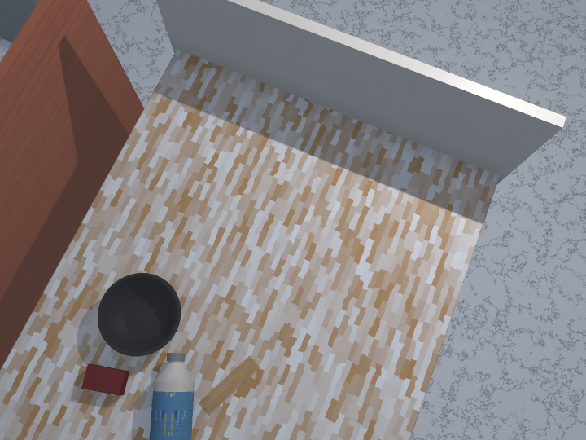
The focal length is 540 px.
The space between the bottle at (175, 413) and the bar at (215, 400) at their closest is 1.6 cm.
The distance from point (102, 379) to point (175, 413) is 14.4 cm.
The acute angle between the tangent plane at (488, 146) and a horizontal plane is 90 degrees.
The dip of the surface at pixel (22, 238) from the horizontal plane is 90 degrees.
